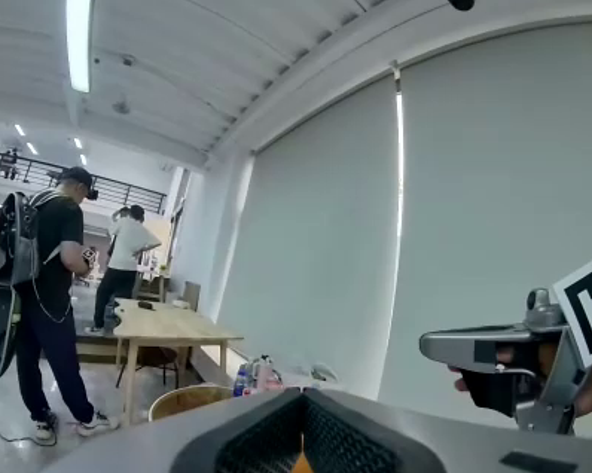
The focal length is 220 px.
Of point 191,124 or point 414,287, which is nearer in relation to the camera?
point 414,287

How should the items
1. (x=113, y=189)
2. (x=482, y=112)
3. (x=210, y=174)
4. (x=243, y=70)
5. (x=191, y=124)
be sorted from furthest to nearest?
(x=113, y=189), (x=210, y=174), (x=191, y=124), (x=243, y=70), (x=482, y=112)

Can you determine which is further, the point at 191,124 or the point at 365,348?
the point at 191,124

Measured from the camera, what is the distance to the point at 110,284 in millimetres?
2270

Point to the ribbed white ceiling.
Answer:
[238, 12]

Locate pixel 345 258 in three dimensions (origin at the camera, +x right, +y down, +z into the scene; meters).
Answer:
(0.273, 0.115, 1.210)

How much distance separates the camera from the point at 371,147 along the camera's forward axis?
4.182ft

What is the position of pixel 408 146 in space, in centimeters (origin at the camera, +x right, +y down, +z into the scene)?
(57.3, -48.3, 108.9)

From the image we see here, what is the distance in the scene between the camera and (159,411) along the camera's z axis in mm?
778

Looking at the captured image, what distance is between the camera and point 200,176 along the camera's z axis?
11.606ft

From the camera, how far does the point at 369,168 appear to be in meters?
1.246

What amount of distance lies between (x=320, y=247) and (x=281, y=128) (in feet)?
4.281

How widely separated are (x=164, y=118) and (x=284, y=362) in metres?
2.951

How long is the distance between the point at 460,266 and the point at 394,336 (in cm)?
40.7

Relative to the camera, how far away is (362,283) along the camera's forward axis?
1.097 m

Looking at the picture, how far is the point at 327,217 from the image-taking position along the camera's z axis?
1391 mm

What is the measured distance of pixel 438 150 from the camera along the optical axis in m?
0.959

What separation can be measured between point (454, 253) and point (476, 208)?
0.678 ft
